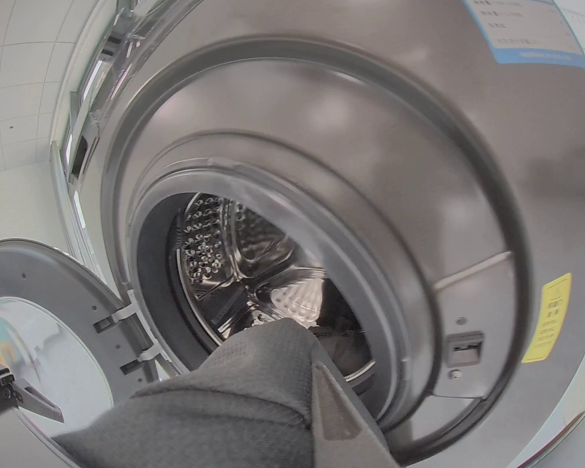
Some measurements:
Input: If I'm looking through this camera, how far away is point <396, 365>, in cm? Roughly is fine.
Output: 10 centimeters
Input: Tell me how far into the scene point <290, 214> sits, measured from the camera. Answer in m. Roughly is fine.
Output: 0.11 meters
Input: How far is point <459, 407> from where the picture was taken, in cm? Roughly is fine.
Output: 9 centimeters
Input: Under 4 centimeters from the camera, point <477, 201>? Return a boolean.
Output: false
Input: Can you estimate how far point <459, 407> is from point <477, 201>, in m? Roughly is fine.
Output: 0.15 meters
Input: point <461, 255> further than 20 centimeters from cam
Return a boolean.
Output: false
